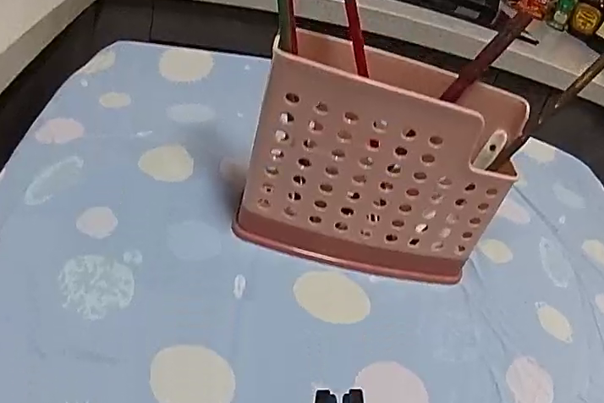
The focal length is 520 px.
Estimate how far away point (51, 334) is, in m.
0.269
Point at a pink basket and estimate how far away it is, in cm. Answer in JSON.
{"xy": [364, 179], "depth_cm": 34.2}
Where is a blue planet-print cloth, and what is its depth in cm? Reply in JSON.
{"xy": [106, 359], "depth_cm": 27.2}
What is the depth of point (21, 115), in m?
0.454
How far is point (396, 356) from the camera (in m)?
0.338
